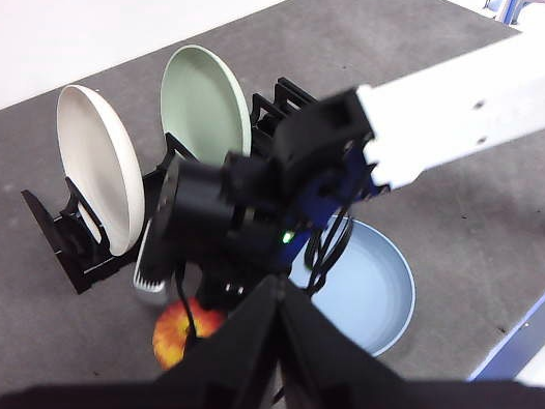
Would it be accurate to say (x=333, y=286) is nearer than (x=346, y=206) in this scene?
No

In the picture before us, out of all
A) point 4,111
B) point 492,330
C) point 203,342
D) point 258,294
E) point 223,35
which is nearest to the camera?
point 203,342

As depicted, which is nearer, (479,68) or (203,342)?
(203,342)

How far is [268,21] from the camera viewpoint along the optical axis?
0.983 meters

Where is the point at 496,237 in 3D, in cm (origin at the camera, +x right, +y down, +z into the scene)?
(28.6, 4.2, 60.2)

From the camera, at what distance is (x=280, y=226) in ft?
1.123

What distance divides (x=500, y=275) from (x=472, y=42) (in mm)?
540

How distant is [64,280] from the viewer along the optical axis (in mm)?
571

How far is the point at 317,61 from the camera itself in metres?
0.878

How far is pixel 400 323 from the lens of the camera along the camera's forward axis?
50.9 centimetres

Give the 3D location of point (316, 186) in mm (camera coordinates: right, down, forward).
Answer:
(30, -12, 320)

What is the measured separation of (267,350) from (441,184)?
0.612 m

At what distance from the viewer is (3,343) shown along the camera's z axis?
518 mm

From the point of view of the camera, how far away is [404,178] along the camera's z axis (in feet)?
1.113

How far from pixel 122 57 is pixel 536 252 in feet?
2.483

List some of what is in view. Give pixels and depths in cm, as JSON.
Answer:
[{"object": "plate", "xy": [378, 283], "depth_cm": 55.5}]

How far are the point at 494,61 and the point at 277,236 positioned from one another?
18.8 centimetres

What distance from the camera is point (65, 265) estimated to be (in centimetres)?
52.8
